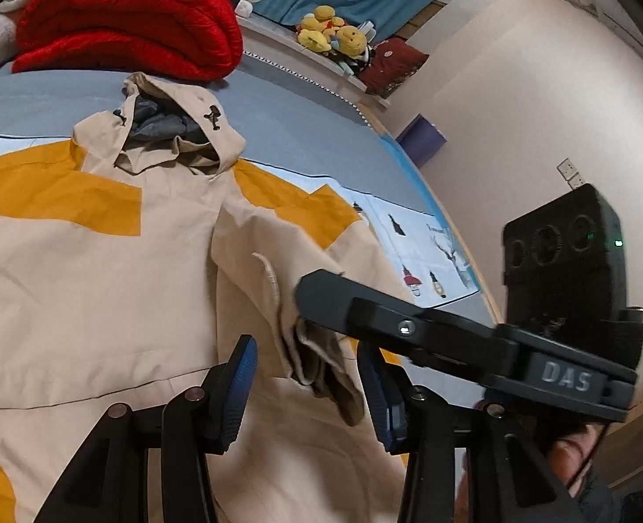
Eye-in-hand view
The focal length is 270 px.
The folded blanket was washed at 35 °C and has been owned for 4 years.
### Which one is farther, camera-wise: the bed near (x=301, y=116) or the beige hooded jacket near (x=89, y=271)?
the bed

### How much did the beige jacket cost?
Can't tell from the photo.

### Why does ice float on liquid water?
Ice is less dense than liquid water because water expands as it freezes.

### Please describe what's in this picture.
A beige jacket with mustard-yellow patches is laid out on a grey-blue surface, with black gripper jaws in front of it, a folded red blanket behind and some yellow plush toys in the background.

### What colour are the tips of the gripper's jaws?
Black and dark blue.

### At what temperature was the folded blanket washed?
35 °C

